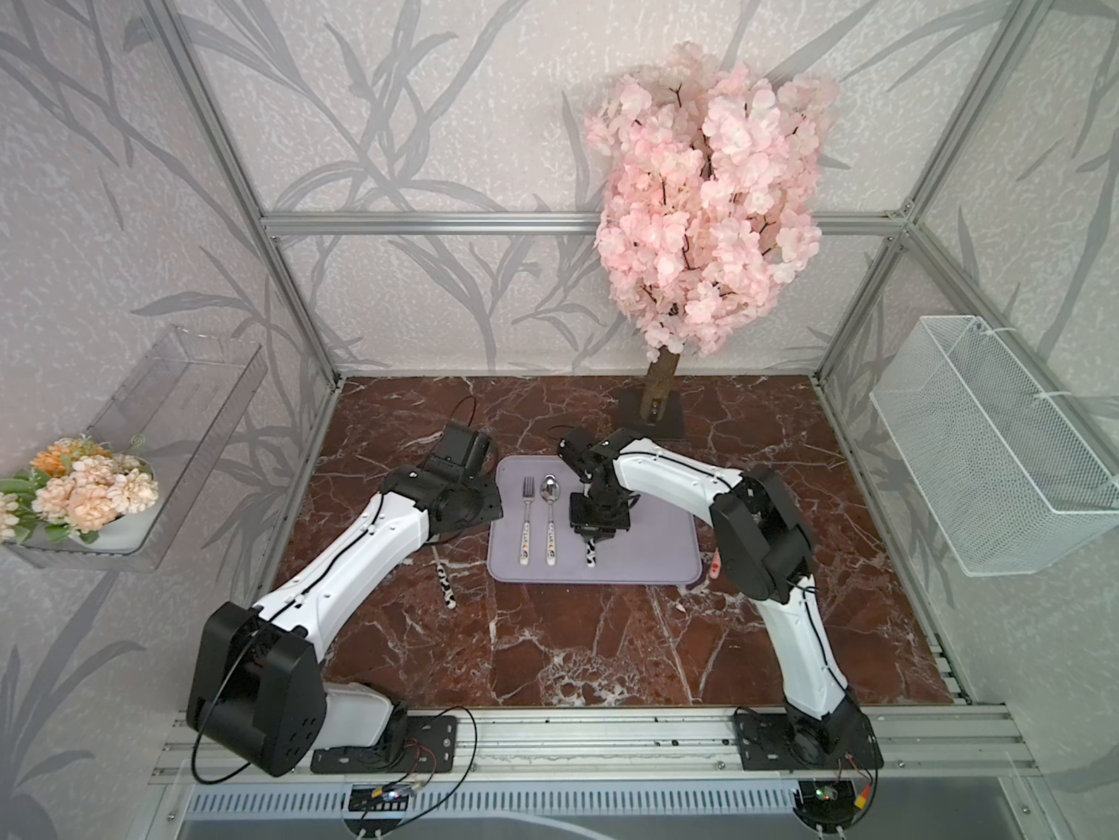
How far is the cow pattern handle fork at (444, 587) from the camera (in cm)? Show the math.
True span ≈ 9.1 cm
Edge pixels: (436, 562), (453, 612)
Span in pixels = sqrt((453 - 436)^2 + (612 - 562)^2) = 53 px
Focal length ≈ 520 px
Depth = focal length * true span / span in pixels = 520 * 9.1 / 53 = 89.3 cm
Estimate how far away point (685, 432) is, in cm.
113.1
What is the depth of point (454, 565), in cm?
93.0
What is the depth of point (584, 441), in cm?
82.4
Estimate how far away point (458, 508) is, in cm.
63.2
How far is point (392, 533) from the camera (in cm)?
53.1
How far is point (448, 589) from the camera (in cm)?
89.1
